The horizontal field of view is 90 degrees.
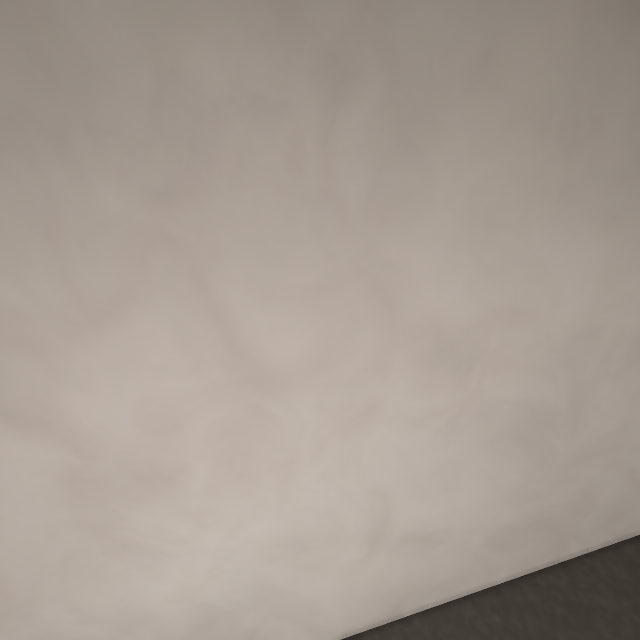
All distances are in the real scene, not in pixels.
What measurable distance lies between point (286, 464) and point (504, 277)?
97.7 centimetres

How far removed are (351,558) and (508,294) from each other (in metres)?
1.24

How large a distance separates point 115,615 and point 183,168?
5.607 feet

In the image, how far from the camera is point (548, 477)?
135.0 centimetres

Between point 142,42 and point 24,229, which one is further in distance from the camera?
point 24,229

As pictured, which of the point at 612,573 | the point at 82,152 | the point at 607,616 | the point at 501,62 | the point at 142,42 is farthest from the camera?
the point at 612,573

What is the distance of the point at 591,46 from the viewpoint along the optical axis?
0.84m

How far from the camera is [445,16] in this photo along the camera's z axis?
778 mm

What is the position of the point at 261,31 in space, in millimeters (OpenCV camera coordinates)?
(-136, -669, 741)

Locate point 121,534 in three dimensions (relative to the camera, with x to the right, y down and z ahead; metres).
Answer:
(-0.719, 0.777, 1.157)

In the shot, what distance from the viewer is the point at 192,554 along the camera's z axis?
1232mm

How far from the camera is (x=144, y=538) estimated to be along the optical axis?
1177mm

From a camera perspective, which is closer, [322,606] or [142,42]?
[142,42]

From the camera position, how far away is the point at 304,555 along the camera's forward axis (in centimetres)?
131.2

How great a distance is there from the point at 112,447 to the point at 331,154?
1.12m

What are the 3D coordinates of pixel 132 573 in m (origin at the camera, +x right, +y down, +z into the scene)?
(-0.718, 0.971, 1.224)

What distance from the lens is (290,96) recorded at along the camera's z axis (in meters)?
0.79

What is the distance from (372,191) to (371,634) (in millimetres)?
1949

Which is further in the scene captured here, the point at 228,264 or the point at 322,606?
the point at 322,606

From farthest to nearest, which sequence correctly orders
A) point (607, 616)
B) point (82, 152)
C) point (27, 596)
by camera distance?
1. point (607, 616)
2. point (27, 596)
3. point (82, 152)

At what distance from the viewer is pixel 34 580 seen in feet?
3.85

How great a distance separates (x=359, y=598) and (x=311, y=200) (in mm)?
1700

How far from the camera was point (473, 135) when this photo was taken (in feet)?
2.87
